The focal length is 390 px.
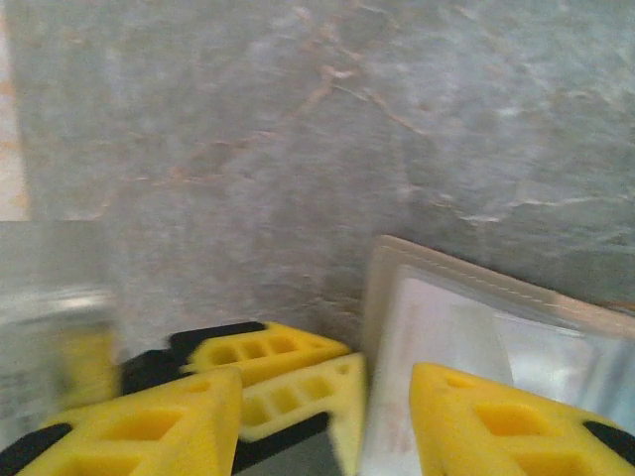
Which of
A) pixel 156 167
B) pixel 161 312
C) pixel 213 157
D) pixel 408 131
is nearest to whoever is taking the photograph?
pixel 408 131

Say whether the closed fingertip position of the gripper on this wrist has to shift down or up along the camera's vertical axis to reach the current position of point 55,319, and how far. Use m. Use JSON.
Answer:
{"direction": "up", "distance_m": 0.020}

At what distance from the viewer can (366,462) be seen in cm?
15.9

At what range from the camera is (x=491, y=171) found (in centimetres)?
11.3

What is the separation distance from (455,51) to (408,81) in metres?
0.017

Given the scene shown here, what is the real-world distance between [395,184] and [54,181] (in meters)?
0.382

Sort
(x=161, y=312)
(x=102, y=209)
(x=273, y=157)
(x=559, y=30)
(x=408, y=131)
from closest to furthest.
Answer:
1. (x=559, y=30)
2. (x=408, y=131)
3. (x=273, y=157)
4. (x=161, y=312)
5. (x=102, y=209)

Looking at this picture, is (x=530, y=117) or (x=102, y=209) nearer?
(x=530, y=117)

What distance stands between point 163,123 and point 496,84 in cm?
18.8

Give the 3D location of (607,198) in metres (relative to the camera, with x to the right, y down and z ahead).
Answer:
(0.072, -0.009, 0.096)

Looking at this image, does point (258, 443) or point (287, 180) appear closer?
point (258, 443)

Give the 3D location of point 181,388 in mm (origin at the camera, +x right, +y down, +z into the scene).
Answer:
(-28, 31, 77)

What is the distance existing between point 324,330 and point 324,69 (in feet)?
0.347

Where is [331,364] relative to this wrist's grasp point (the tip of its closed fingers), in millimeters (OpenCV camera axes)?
(3, 12, 46)

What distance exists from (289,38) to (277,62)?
0.011 m

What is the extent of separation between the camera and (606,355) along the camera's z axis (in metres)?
0.101

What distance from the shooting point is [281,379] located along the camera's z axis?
0.423 ft

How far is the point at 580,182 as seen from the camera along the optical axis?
99 millimetres

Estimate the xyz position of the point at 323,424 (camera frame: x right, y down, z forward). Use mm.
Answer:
(1, 56, 114)

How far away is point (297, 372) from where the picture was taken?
0.133 m

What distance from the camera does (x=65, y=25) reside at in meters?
0.300

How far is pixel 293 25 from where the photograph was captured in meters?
0.153

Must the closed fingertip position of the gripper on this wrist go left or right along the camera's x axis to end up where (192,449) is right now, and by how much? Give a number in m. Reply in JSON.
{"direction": "left", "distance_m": 0.022}

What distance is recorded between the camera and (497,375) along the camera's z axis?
0.391 ft

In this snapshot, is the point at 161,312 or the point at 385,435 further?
the point at 161,312

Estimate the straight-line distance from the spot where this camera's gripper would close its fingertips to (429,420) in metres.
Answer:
0.026

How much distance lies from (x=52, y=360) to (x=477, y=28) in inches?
5.16
